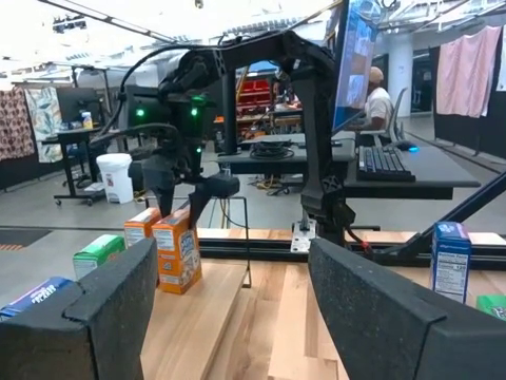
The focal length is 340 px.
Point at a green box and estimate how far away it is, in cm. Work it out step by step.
Pixel: (100, 251)
Endpoints: (74, 267), (122, 237)
Size in the image = √((122 - 74)² + (267 - 237)²) = 57 px
Physical size ≈ 8.2 cm
Depth = focal length · physical size / size in the image = 340 · 8.2 / 57 = 48.9 cm
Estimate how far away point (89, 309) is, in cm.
6.2
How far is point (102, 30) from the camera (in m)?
5.235
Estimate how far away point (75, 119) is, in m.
4.397
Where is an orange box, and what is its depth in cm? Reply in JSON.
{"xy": [138, 226], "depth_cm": 57.2}
